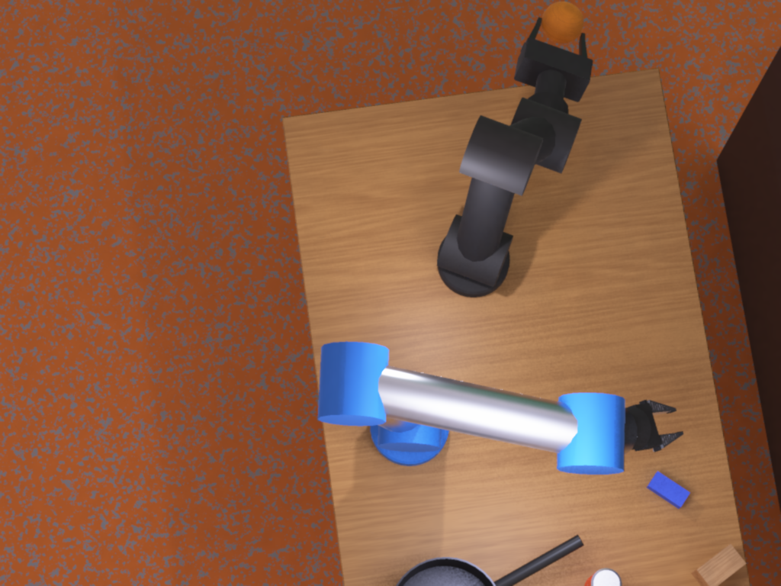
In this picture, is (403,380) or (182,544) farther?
(182,544)

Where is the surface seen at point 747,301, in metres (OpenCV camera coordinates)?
(0.784, 0.019, 4.364)

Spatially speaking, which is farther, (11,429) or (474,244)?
(11,429)

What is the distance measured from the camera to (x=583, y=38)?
3.631 metres

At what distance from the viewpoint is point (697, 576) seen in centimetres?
351.3

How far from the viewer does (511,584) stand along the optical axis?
342.7cm

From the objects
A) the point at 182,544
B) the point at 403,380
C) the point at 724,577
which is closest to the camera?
the point at 403,380

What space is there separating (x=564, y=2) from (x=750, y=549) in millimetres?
1358

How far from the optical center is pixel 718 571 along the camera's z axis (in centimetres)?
348.0

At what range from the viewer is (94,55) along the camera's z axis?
455.0cm

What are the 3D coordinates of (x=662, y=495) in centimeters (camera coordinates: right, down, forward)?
(48.6, 36.2, 355.4)

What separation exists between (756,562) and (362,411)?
1481 millimetres

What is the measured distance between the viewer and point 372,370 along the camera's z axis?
3159 millimetres

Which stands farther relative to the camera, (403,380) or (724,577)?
(724,577)

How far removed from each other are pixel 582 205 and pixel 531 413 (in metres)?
0.626

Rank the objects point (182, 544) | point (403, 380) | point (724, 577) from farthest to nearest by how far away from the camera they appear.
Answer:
point (182, 544)
point (724, 577)
point (403, 380)

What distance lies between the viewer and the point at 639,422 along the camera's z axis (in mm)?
3292

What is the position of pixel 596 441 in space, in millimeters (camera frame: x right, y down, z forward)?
(331, 238, 3194)

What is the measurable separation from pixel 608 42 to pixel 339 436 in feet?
4.596

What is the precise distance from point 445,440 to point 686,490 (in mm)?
439

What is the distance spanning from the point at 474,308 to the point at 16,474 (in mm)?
1241

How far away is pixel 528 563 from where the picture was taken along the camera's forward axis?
3.428m

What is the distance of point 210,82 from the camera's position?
4535 mm
